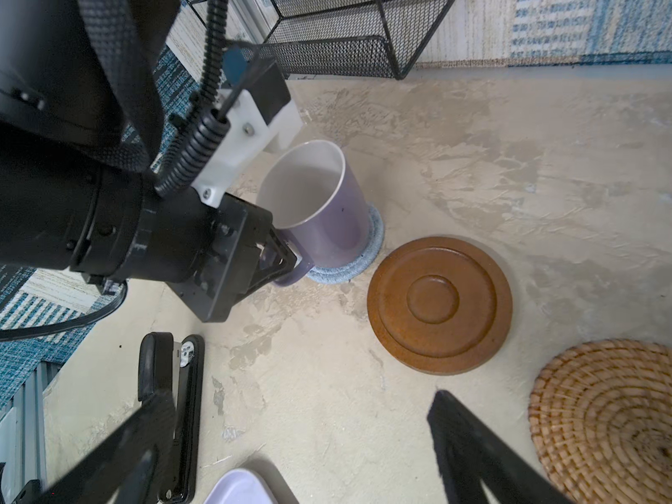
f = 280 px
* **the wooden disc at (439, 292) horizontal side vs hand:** right
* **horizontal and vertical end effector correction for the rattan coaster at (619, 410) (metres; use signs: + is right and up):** [+0.185, -0.064]
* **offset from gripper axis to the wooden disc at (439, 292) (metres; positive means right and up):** [+0.118, -0.051]
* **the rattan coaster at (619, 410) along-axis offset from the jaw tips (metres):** 0.043
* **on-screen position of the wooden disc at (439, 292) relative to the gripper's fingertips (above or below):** above
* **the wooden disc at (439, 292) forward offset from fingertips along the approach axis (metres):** 0.134
